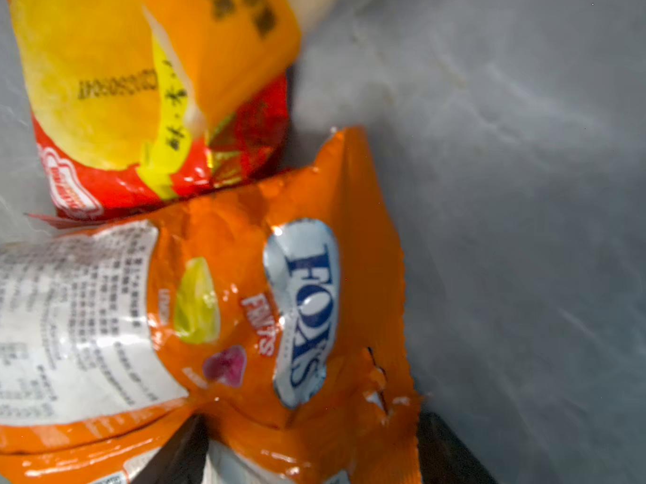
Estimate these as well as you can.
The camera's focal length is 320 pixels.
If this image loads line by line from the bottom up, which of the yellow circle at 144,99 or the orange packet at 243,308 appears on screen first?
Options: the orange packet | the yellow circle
the orange packet
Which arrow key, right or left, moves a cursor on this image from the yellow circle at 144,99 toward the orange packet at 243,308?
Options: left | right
right
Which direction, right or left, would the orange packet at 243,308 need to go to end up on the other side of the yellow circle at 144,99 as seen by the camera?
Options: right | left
left
